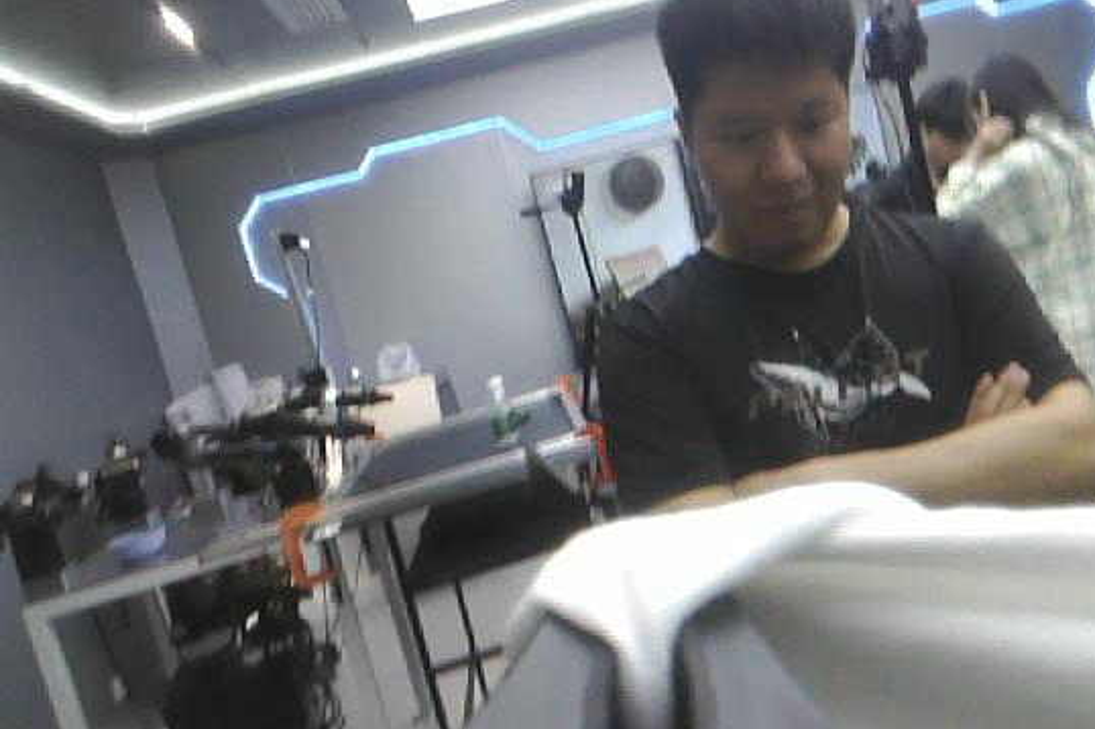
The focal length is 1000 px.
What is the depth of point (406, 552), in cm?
255.3
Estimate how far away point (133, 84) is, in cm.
472.9
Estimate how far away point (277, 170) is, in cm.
516.0
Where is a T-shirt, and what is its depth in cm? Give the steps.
Location: (739, 371)
Endpoints: (601, 392), (1028, 289)
Size in pixels = √((1028 − 601)² + (392 − 289)²) = 439 px
Physical size ≈ 41.8 cm
Distance = focal length × physical size ÷ size in pixels = 1000 × 41.8 ÷ 439 = 95.2 cm
